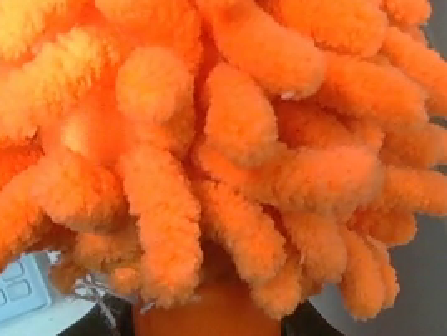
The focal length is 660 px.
the point at (46, 62) distance to camera (inches): 3.0
the point at (339, 137) range from camera (inches): 3.5
the point at (92, 57) z distance from camera (inches): 3.0
the point at (192, 130) depth from viewpoint (inches): 3.2
